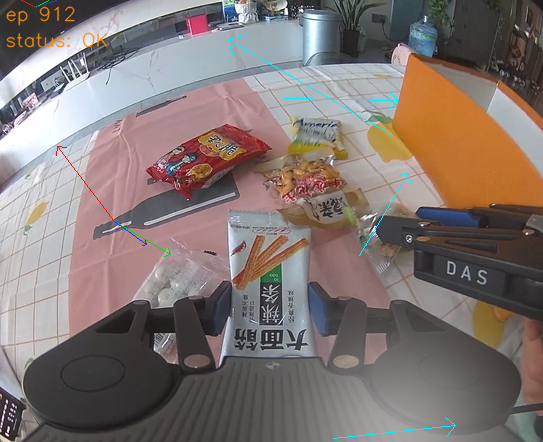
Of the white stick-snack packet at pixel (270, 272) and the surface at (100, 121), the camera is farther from the surface at (100, 121).
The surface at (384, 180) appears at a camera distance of 26.0 cm.
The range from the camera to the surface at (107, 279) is 20.7 cm.
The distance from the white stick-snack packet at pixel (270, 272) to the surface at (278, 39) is 172.9 cm.
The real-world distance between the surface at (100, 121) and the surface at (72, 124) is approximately 21.5 cm.
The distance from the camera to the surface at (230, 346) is 12.9 cm.
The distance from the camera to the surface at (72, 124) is 115.9 cm.
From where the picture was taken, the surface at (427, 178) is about 26.2 cm away.
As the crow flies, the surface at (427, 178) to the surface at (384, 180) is 6.3 cm.
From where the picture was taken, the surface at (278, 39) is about 133.5 cm away.
